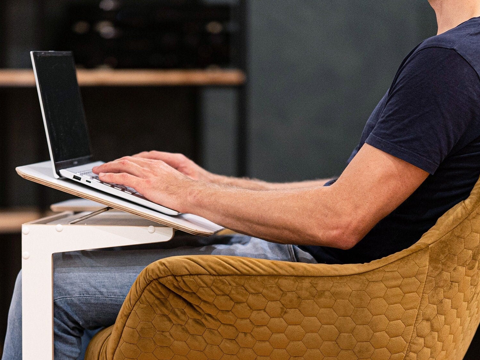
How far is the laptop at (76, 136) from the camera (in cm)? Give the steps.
Opposite edges: (51, 51), (159, 213)
True span: about 32.6 cm
Apparent span = sqrt((159 - 51)^2 + (213 - 51)^2) = 195 px
Focal length: about 3500 px
Distance = focal length * true span / apparent span = 3500 * 32.6 / 195 = 585.1 cm
